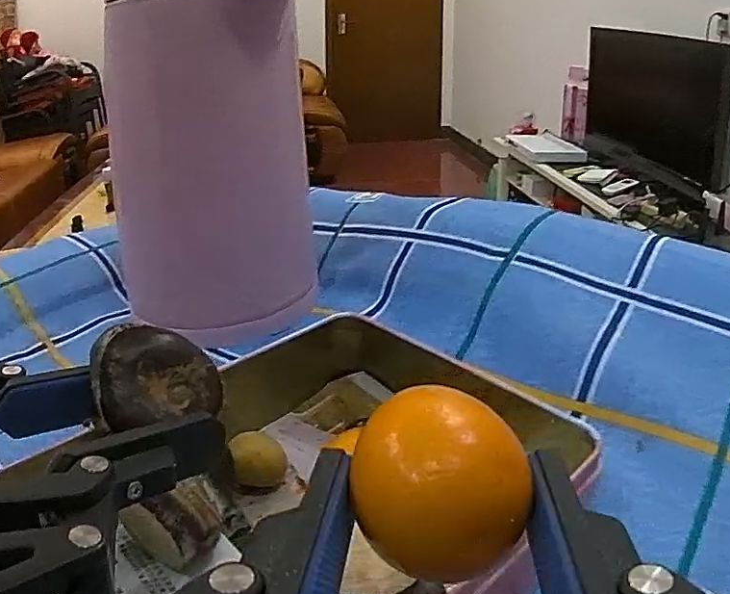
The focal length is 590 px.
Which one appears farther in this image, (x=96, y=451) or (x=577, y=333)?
(x=577, y=333)

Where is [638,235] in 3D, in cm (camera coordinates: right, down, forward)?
(17.1, -4.0, 34.4)

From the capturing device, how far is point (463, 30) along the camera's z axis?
3874 mm

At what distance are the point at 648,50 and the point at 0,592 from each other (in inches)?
79.93

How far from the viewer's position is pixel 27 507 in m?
0.11

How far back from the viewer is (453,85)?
4198 millimetres

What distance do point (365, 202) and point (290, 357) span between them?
8.58 inches

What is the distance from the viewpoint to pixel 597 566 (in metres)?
0.07

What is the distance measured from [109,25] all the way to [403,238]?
246mm

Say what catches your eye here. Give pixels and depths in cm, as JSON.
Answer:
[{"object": "orange", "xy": [440, 496], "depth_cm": 9.7}]

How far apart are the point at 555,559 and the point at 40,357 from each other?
36.7 centimetres

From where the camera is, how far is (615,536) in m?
0.08

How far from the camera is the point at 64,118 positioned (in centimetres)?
342.4

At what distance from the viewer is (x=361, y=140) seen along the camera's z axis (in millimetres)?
4423

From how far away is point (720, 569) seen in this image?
0.18 meters

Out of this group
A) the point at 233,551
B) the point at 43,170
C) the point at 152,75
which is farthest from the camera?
the point at 43,170

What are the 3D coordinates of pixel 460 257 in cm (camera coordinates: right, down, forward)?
(6.1, -2.5, 37.6)

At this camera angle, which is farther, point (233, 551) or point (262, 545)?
point (233, 551)
